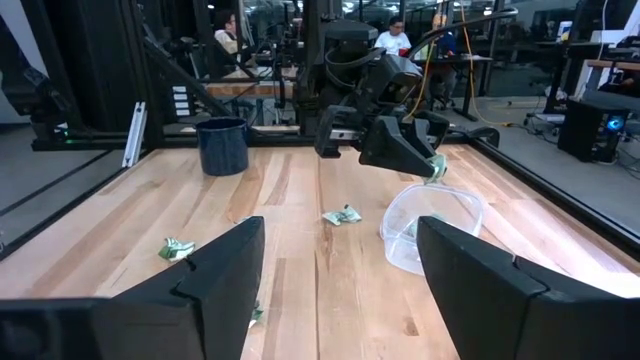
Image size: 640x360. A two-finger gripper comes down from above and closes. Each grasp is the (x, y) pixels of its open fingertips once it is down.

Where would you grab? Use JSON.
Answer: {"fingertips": [[170, 270], [188, 236]]}

